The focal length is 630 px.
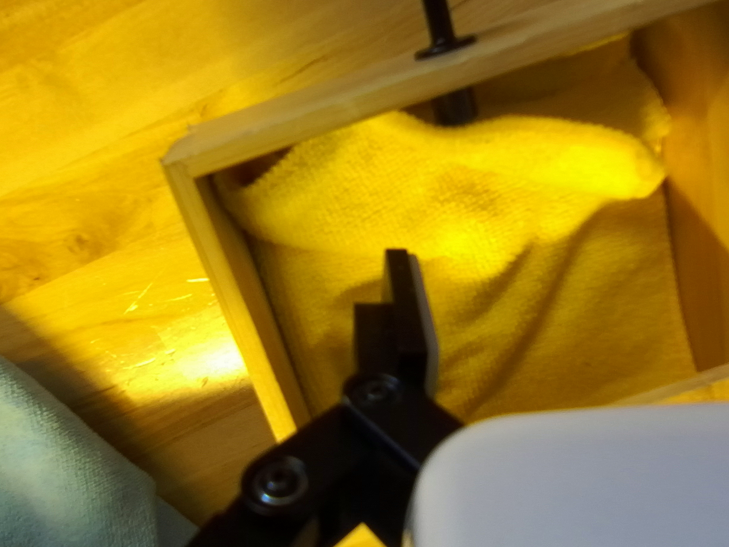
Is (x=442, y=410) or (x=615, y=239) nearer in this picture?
(x=442, y=410)

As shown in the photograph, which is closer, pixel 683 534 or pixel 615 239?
pixel 683 534

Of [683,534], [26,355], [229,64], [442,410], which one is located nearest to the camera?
[683,534]

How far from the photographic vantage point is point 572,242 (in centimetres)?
24.5

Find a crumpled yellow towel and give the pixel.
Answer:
(514,184)

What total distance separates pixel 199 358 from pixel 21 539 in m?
0.13

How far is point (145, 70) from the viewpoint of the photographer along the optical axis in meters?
0.28

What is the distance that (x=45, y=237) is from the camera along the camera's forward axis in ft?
0.96

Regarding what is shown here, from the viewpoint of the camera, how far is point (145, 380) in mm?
331

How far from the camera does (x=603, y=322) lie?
258 mm

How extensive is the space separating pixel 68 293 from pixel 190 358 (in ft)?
0.23

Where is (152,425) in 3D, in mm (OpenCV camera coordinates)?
(-119, 85, 342)

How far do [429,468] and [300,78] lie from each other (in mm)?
247

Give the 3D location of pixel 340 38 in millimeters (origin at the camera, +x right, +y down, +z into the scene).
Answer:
(-11, -108, 289)

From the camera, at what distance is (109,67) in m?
0.27

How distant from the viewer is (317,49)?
11.36 inches

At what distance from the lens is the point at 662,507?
0.220 feet

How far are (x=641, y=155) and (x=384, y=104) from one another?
0.12 m
